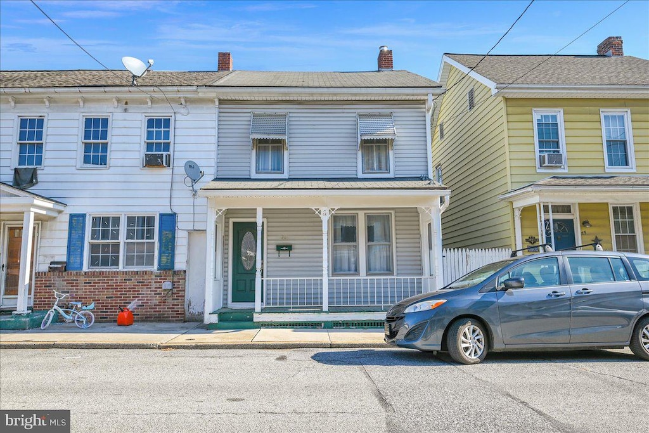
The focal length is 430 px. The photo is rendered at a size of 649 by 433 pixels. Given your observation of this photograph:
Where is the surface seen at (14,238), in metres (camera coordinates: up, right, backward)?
(-0.56, -8.03, -11.09)

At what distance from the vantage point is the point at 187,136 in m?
11.3

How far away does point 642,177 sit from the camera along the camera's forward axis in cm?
1099

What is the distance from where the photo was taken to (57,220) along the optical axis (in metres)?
10.8

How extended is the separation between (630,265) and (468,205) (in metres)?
7.59

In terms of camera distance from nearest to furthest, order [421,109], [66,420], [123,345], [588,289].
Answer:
[66,420] < [588,289] < [123,345] < [421,109]

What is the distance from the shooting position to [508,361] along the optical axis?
6.20m

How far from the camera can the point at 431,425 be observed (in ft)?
12.1

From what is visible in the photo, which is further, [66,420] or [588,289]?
[588,289]

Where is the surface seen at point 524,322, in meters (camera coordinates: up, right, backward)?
(-1.50, 2.84, -6.08)

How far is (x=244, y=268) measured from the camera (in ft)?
37.2

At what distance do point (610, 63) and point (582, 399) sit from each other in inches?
508

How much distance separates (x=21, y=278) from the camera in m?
9.59

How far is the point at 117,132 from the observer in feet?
36.6

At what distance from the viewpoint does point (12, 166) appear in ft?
36.0

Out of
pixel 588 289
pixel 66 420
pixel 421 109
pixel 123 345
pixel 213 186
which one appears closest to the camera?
pixel 66 420

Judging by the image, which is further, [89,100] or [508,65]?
[508,65]

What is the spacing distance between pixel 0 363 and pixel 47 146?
252 inches

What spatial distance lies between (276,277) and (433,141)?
10.00 metres

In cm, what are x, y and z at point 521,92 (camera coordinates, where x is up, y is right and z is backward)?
(329, 523, -1132)

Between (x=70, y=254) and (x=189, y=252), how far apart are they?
2.92 m

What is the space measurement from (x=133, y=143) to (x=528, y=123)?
1050 cm

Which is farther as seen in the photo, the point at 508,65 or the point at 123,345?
the point at 508,65
